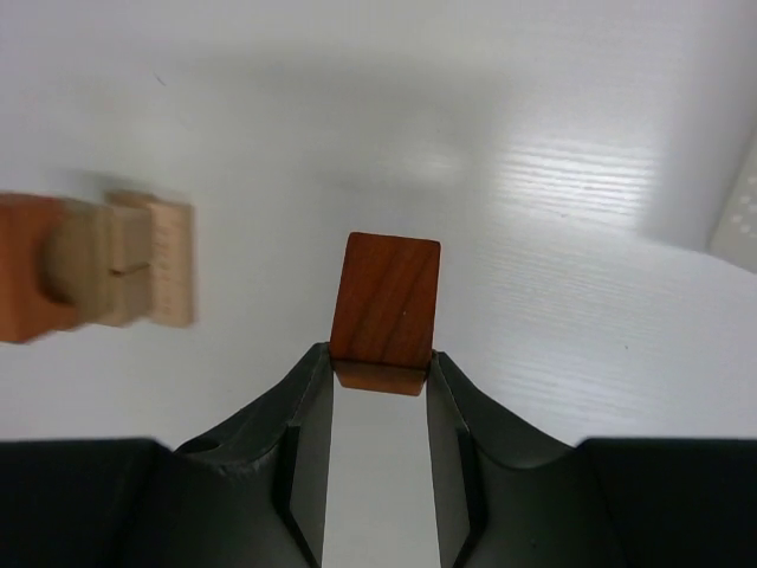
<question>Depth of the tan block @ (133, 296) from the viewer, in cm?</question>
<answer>26.3 cm</answer>
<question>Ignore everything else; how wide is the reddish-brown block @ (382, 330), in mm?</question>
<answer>29 mm</answer>
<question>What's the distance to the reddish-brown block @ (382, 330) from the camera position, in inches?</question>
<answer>5.3 in</answer>
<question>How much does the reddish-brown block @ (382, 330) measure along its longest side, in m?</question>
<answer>0.048 m</answer>
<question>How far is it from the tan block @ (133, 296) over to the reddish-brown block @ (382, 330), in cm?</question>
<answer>19.3 cm</answer>
